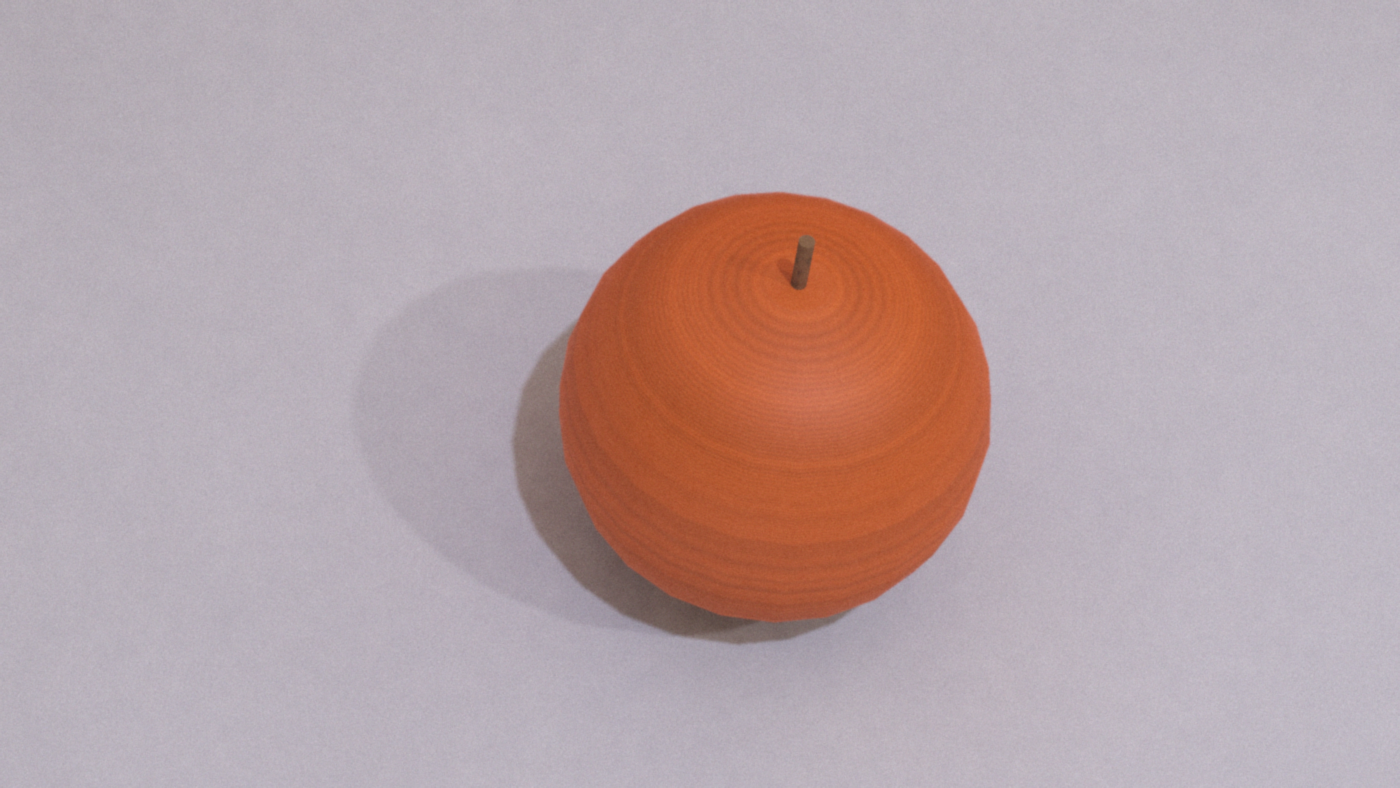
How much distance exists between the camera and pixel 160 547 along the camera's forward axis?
0.313m

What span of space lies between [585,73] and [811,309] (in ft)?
0.450

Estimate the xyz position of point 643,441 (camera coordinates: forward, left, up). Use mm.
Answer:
(271, 9, -7)

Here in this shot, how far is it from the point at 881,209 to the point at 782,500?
121 mm

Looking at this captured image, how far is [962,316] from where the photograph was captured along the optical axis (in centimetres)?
28.6

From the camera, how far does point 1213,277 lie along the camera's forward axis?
36.8 cm

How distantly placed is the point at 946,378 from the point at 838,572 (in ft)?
0.113

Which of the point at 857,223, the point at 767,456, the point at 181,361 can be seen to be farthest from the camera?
the point at 181,361

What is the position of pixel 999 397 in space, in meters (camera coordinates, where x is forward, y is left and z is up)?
(0.346, -0.058, -0.001)

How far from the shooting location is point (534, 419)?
33.5cm

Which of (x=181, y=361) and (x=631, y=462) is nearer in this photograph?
(x=631, y=462)

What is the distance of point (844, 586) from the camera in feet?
0.917

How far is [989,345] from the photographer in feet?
1.158

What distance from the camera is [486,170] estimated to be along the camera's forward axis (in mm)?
369

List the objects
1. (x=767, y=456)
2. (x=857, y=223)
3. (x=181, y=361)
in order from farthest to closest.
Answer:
(x=181, y=361)
(x=857, y=223)
(x=767, y=456)

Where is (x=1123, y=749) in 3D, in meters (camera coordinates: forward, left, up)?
(0.305, -0.073, -0.061)

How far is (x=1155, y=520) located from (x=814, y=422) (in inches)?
3.86

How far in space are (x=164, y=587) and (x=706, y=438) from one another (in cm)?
10.7

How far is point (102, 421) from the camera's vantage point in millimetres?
327

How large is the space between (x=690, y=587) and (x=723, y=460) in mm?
27

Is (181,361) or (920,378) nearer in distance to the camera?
(920,378)

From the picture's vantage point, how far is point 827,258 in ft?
0.906

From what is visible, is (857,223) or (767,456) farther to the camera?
(857,223)
